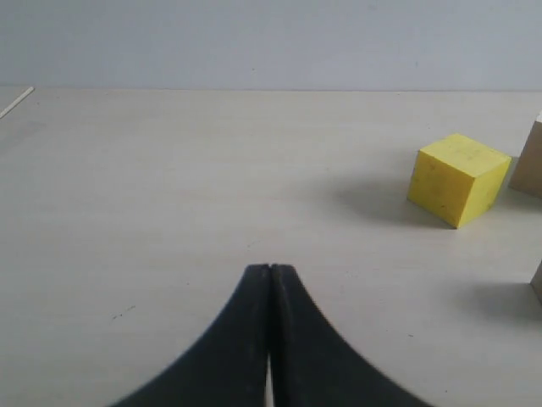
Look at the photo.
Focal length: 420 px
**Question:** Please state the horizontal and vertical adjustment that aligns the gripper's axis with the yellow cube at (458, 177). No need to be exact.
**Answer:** right 0.17 meters, down 0.05 meters

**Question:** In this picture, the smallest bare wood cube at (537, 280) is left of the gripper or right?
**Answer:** right

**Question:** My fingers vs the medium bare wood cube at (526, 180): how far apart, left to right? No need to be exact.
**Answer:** right 0.27 meters

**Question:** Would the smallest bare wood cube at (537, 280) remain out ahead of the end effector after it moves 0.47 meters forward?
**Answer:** no

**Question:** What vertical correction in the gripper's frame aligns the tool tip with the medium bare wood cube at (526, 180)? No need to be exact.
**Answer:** down 0.08 meters

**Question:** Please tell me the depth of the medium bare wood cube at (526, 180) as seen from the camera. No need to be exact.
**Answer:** 0.44 meters

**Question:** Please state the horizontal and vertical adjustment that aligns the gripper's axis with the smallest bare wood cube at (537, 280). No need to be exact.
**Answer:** right 0.21 meters, down 0.12 meters

